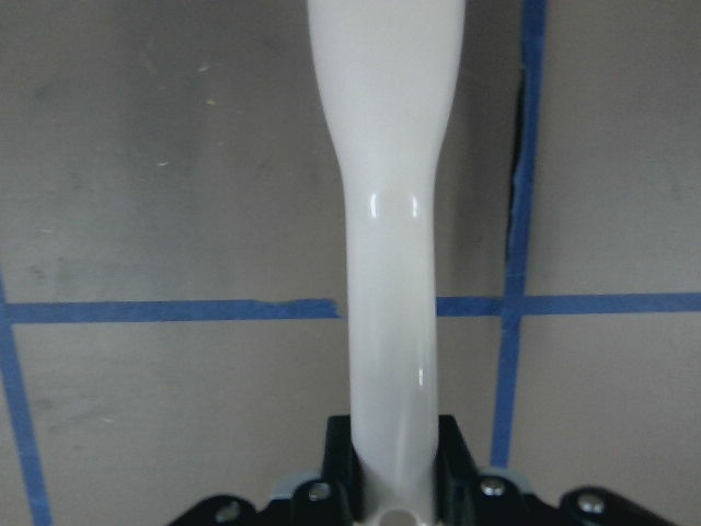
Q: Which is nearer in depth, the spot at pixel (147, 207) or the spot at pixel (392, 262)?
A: spot at pixel (392, 262)
